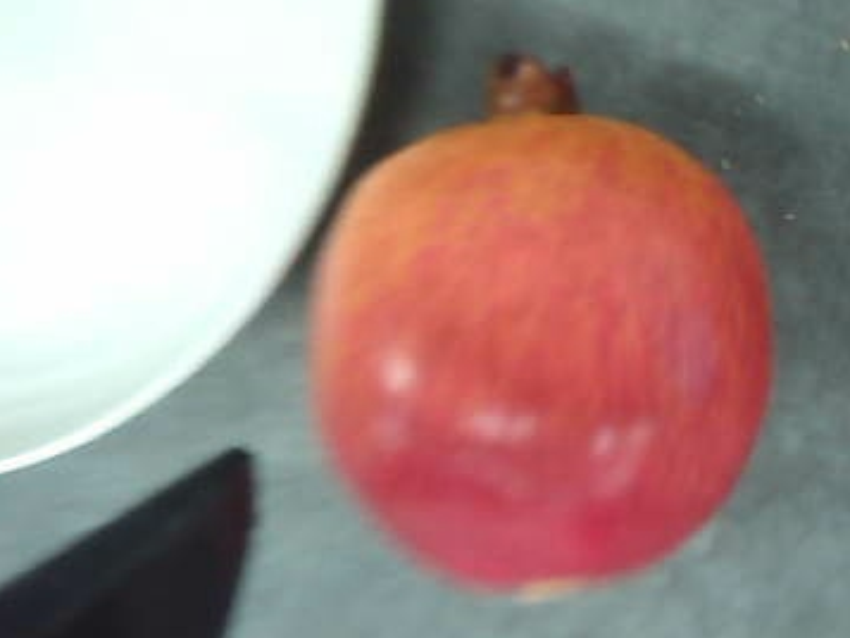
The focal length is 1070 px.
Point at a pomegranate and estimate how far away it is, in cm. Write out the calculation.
Pixel: (541, 322)
Edge pixels: (388, 160), (696, 527)
Apparent size = sqrt((696 - 388)**2 + (527 - 160)**2) = 479 px
Actual size ~ 7.2 cm
Distance from the camera = focal length * actual size / apparent size = 1070 * 7.2 / 479 = 16.1 cm
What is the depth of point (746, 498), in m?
0.211
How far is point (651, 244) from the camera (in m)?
0.152
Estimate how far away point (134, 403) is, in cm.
20.6
